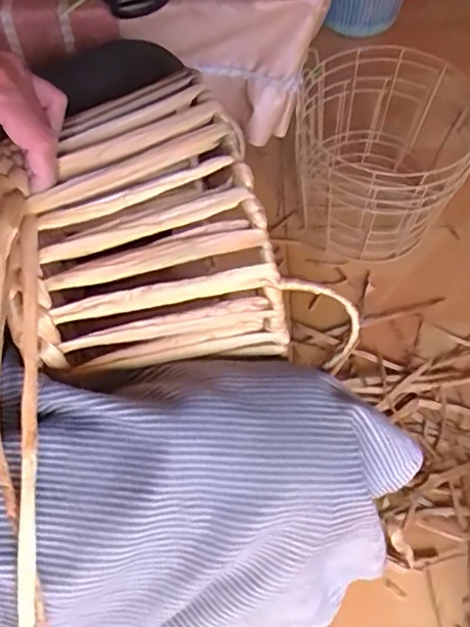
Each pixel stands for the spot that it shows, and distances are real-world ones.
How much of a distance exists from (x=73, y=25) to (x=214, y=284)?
18.27 inches

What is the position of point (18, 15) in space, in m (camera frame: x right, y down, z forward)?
(-0.253, -0.349, 0.628)

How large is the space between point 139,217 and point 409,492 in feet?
1.86

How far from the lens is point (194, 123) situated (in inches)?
14.45

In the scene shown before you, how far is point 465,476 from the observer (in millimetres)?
789

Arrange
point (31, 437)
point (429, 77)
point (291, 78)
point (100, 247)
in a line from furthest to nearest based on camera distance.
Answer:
point (429, 77) → point (291, 78) → point (100, 247) → point (31, 437)

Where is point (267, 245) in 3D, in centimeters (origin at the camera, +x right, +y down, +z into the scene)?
(2.0, -4.2, 35.5)

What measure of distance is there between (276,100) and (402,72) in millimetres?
302

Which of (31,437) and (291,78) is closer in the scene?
(31,437)

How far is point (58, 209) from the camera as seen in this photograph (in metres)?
0.35

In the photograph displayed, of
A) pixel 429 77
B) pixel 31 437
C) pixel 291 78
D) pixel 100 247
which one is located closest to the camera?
pixel 31 437

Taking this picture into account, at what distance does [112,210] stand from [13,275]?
2.89 inches

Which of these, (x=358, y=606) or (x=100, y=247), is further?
(x=358, y=606)

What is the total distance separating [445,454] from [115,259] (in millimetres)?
611

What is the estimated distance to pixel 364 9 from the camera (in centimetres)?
119.6

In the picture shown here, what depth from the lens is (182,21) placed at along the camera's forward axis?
0.63 metres

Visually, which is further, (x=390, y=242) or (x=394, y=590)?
(x=390, y=242)

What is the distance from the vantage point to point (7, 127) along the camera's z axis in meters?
0.33

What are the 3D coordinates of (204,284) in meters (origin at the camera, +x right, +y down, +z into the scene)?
(-0.020, -0.019, 0.363)

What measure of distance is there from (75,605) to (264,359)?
0.19 metres

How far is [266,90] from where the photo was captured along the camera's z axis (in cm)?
69.5

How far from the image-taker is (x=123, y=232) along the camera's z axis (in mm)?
358

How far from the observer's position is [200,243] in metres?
0.36
